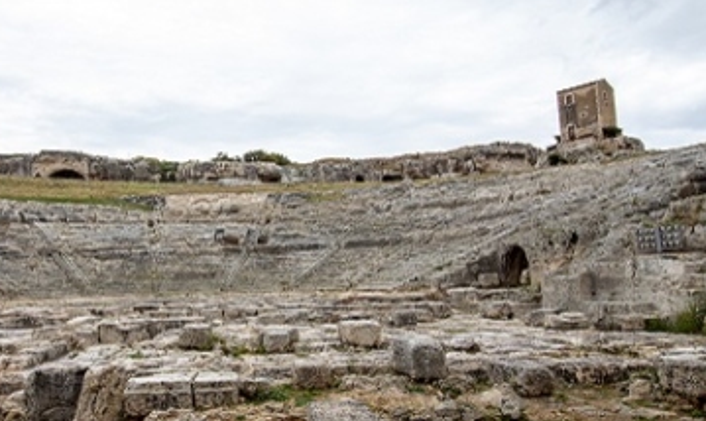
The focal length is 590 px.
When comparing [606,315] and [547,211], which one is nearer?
[606,315]

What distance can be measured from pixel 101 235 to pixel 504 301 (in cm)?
2196

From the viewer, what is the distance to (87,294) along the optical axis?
23656mm

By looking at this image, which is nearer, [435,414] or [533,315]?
[435,414]

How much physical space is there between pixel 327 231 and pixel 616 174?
13429 mm

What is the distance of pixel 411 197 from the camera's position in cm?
3407

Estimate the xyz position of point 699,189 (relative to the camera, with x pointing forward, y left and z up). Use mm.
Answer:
(20380, -10467, 522)

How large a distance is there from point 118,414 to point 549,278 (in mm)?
12615

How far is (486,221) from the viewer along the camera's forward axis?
28.3 m

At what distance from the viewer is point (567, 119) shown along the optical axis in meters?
49.3

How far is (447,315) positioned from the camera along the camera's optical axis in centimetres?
1619

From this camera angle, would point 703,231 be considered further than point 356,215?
No

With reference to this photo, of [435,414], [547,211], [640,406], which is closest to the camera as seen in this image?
[435,414]

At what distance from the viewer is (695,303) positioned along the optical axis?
1175 cm

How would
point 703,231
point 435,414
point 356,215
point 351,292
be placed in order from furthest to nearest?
point 356,215, point 351,292, point 703,231, point 435,414

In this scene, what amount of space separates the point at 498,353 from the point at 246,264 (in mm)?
20932

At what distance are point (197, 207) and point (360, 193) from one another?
10.2 meters

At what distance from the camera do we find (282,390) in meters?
6.21

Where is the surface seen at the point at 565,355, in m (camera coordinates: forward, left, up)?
(8.31, -2.77, -1.96)

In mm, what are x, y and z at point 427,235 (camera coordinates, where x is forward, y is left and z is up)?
(29111, -3403, -1258)

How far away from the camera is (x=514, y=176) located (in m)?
33.4

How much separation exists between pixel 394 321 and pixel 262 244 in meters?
17.3

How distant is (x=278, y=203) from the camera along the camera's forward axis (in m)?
36.6
